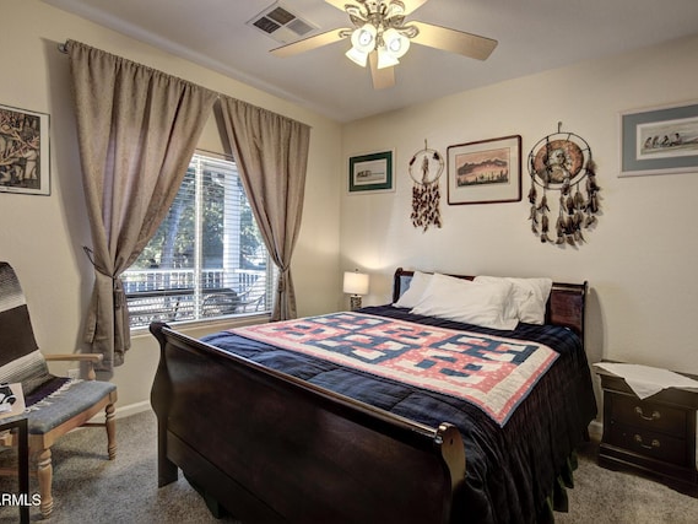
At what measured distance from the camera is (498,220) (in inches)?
126

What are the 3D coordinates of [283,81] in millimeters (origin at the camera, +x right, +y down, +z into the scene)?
(-562, -1554, 3261)

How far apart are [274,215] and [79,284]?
1589 millimetres

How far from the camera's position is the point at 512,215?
123 inches

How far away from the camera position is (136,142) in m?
2.57

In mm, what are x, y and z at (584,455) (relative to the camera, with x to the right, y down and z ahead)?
(1446, 1191, 2347)

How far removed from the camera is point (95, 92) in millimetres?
2351

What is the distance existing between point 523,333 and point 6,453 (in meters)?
3.09

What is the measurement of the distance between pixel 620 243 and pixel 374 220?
211 centimetres

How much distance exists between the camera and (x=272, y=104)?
11.6ft

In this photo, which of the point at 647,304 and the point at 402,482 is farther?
the point at 647,304

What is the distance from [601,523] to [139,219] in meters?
3.09

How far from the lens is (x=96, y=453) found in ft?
7.13

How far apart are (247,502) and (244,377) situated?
0.47m

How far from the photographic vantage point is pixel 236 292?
3.43 metres

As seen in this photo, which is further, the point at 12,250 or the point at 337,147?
the point at 337,147

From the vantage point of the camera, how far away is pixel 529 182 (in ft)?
9.98

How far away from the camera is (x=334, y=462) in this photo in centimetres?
116

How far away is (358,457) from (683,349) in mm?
2473

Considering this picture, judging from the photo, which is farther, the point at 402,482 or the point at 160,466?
the point at 160,466

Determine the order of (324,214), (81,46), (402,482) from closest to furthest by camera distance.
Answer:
(402,482) → (81,46) → (324,214)

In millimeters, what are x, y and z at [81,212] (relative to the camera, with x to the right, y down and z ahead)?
(-1720, -315, 2417)

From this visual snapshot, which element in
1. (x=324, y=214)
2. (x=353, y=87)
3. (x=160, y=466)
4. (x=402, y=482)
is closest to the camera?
(x=402, y=482)
